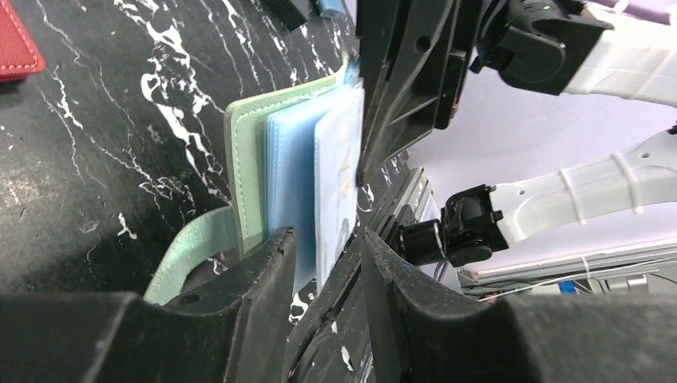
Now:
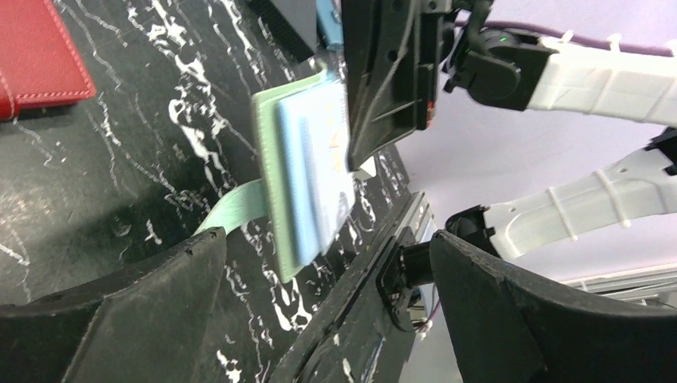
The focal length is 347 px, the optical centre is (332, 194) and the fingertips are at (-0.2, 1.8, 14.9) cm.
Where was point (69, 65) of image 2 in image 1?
[8, 32]
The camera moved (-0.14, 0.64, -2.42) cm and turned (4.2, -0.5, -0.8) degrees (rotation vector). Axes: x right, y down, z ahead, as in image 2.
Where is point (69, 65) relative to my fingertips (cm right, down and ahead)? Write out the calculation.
Same point in image 1: (8, 32)
Lens distortion: small
Corrected for the turn = (8, 32) rotated by (-4.2, 0.5, 0.8) degrees = (25, 59)
Shift in x = 25 - 69 = -44 px
Pixels from centre = 25 - 332 = -307 px
Depth = (focal length × move right - pixels from centre × move ahead) / shift = (347 × (-0.14) - (-307) × (-2.42)) / (-44) = (-48.58 - 742.94) / (-44) = -791.52 / (-44) = 18.0 cm
Right of the camera ≈ -13.9 cm
Down from the camera ≈ -6.8 cm
Offset = (right, down, depth) - fingertips = (-13.9, -6.8, 18.0) - (-0.2, 1.8, 14.9) = (-13.7, -8.6, 3.1) cm
Would closing now pinch that exact spot? no
